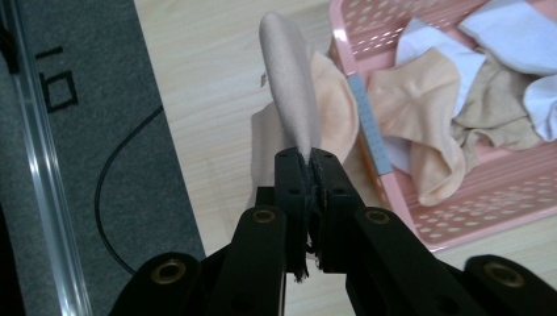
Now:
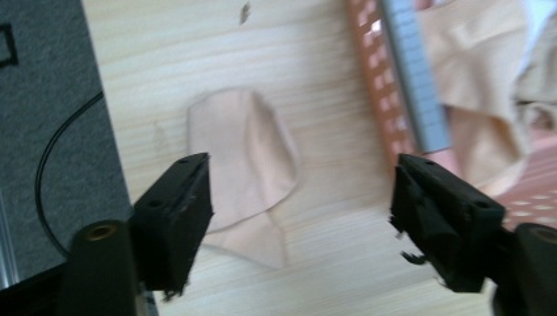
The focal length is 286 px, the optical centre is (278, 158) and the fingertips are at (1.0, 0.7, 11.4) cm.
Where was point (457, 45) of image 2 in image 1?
[410, 95]
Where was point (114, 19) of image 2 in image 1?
[178, 91]
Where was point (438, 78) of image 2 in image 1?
[398, 119]
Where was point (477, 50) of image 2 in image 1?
[423, 99]
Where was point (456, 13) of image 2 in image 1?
[409, 73]
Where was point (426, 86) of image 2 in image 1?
[369, 128]
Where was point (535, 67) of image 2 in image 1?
[474, 103]
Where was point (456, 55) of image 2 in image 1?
[409, 102]
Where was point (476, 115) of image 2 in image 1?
[422, 145]
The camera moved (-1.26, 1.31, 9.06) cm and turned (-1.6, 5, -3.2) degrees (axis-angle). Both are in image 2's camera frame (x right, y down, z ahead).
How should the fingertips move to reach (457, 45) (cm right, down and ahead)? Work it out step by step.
Same point in image 1: (410, 95)
Lens distortion: small
Corrected for the turn = (410, 95) rotated by (1.6, -5, 3.2) degrees = (385, 96)
Disparity in x = 385 - 457 = -72 px
Pixels from centre = 385 - 278 = 107 px
Depth = (focal length * move right - pixels from centre * move ahead) / disparity = (286 * (-1.26) - 107 * 9.06) / (-72) = (-360.36 - 969.42) / (-72) = -1329.78 / (-72) = 18.5 cm
Right of the camera ~ 11.7 cm
Down from the camera ~ -7.4 cm
From the fingertips = (right, down, depth) - fingertips = (11.7, -7.4, 18.5) - (1.0, 0.7, 11.4) = (10.7, -8.1, 7.1) cm
Would closing now pinch that exact spot? no
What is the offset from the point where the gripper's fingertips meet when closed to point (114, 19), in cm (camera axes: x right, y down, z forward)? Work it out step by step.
Same point in image 1: (178, 91)
Lens distortion: small
Corrected for the turn = (178, 91) rotated by (1.6, -5, 3.2) degrees = (153, 74)
Disparity in y = 74 - 19 = 55 px
Pixels from centre = 74 - 158 = -84 px
Depth = (focal length * move down - pixels from centre * move ahead) / disparity = (286 * 1.31 - (-84) * 9.06) / 55 = (374.66 - (-761.04)) / 55 = 1135.7 / 55 = 20.6 cm
Right of the camera ~ -11.9 cm
Down from the camera ~ -10.2 cm
From the fingertips = (right, down, depth) - fingertips = (-11.9, -10.2, 20.6) - (1.0, 0.7, 11.4) = (-12.9, -10.9, 9.2) cm
Would closing now pinch that exact spot? no
